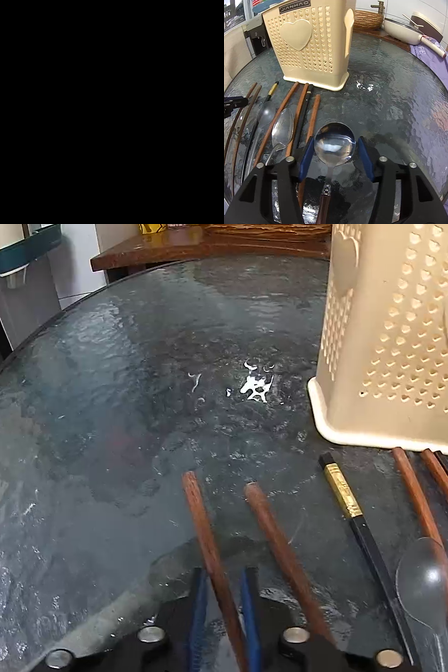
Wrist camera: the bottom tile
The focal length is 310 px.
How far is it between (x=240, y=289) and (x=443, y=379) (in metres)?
0.287

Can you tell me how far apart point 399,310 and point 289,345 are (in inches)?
5.86

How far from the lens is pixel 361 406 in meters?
0.153

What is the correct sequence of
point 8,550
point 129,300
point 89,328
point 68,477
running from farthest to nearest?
1. point 129,300
2. point 89,328
3. point 68,477
4. point 8,550

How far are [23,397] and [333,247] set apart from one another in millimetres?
253

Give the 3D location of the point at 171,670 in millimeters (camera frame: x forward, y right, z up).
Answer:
(56, -12, -51)

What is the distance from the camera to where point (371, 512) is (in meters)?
0.144

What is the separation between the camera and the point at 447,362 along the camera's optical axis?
0.391 feet

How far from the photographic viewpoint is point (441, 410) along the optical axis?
0.145m

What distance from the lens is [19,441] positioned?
0.185 meters

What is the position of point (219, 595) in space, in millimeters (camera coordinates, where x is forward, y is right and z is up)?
(118, -2, -62)

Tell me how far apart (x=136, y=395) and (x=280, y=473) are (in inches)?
4.46

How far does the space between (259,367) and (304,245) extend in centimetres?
55.9

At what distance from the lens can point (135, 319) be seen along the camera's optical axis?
0.295 metres

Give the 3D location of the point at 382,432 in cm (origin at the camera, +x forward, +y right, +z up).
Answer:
(16.6, 9.4, 1.2)

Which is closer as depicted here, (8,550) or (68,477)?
(8,550)

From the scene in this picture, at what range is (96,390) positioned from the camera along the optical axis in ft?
0.705

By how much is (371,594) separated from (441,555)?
0.133 ft

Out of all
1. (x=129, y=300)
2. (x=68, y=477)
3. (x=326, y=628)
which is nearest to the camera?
(x=326, y=628)

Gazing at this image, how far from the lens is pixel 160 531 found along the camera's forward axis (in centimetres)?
14.0

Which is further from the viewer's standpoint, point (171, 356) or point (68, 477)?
point (171, 356)

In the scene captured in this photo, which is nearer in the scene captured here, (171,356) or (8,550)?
(8,550)

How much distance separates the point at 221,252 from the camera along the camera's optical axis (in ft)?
1.842
